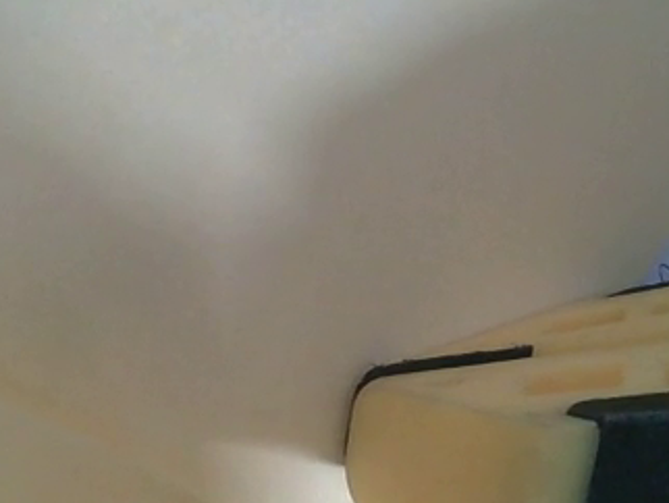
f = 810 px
- camera-to-sheet at pixel (296,123) distance: 0.096 m
- the sheet at pixel (296,123) → the spot at (86,398) length: 0.040 m
- the spot at (339,248) camera depth: 0.101 m
- camera-to-spot at (86,398) distance: 0.087 m
- camera-to-spot at (372,443) distance: 0.097 m
